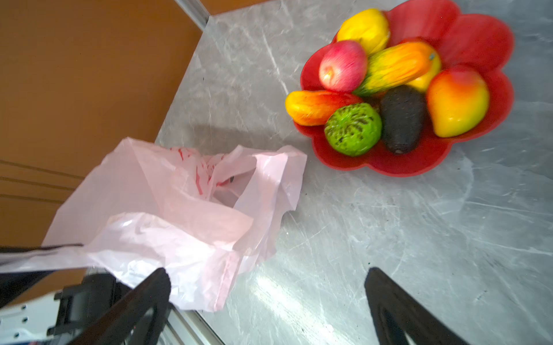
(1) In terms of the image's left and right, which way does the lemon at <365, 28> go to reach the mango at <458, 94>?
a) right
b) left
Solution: a
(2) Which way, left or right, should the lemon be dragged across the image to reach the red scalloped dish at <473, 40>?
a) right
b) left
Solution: a
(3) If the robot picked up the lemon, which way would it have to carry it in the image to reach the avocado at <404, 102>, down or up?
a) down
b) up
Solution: a
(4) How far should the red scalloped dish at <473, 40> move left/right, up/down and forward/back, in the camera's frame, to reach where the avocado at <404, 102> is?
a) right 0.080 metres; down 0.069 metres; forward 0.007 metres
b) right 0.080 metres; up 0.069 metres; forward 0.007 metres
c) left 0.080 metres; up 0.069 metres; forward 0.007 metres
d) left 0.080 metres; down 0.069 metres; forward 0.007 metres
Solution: d
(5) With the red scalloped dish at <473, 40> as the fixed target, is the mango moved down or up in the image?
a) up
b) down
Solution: a
